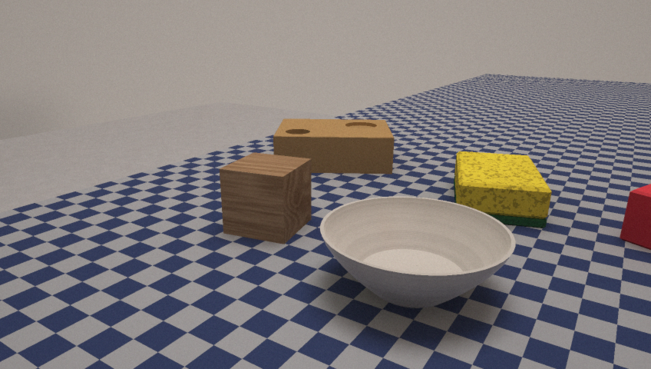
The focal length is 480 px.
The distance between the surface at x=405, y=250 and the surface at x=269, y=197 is 8.2 centimeters.
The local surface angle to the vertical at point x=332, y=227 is 30 deg.
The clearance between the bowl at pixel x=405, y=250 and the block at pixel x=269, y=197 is 3.6 centimeters.
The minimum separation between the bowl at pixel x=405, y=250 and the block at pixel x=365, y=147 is 14.3 centimeters.
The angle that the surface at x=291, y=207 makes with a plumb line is 0 deg.
